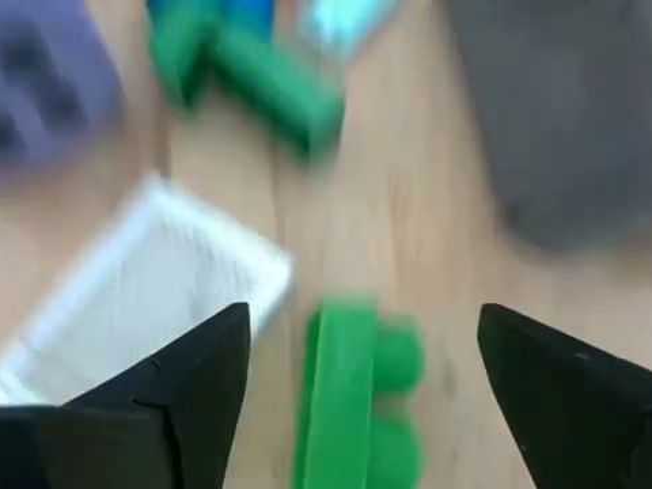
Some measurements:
A hand sweeping in sideways from the left side of the frame would come level with which one first, the white card at column 140, row 306 or the green block at column 356, row 387? Answer: the white card
If a detector's box slid from the green block at column 356, row 387 onto the white card at column 140, row 306 by mistake, did it slide right or left? Answer: left
